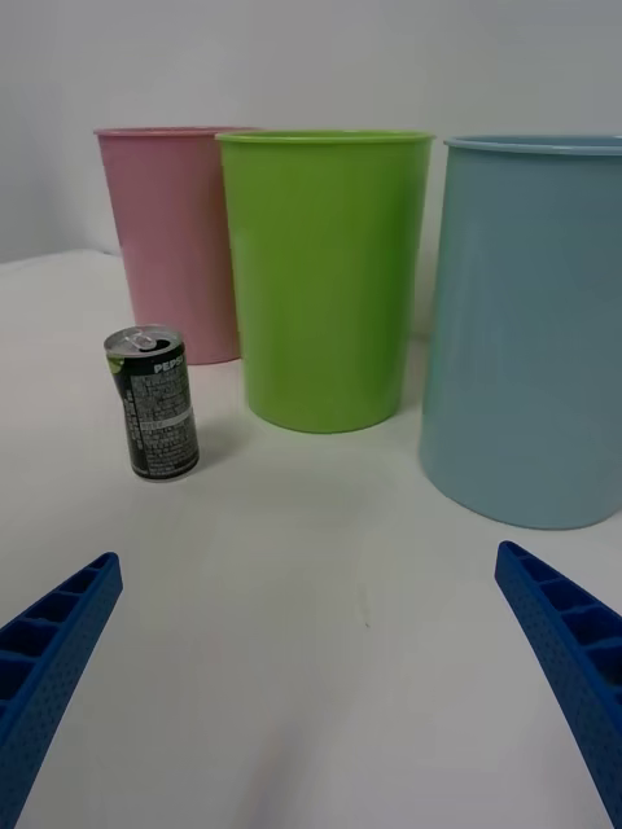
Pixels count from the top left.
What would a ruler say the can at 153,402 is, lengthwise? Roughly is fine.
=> Approximately 113mm.
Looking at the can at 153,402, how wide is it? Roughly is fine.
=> That'd be about 46mm.
